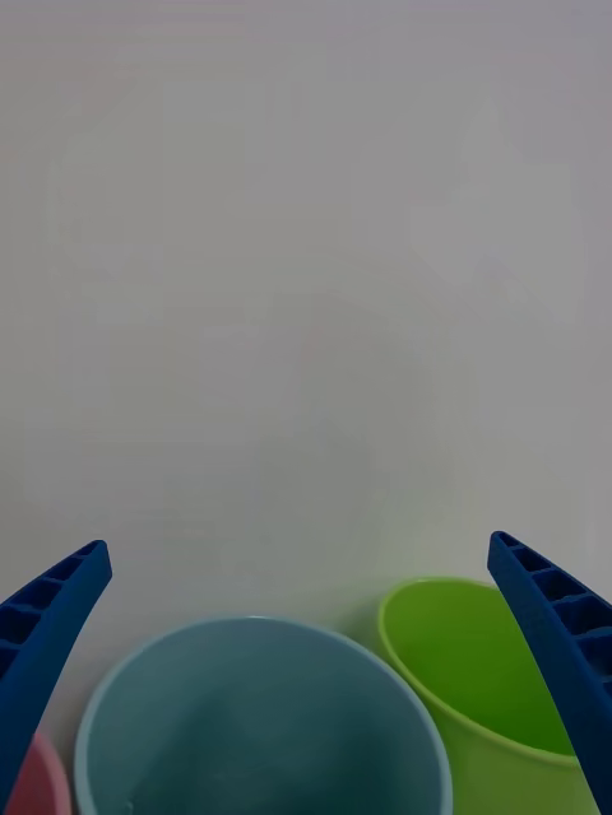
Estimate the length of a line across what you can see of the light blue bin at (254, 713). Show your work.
Real size ≈ 16.5 cm
Edge pixels: (84, 716), (429, 716)
Size in the image = 429 - 84 = 345 px
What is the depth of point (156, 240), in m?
0.238
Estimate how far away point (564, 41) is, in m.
0.336
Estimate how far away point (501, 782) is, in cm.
25.3
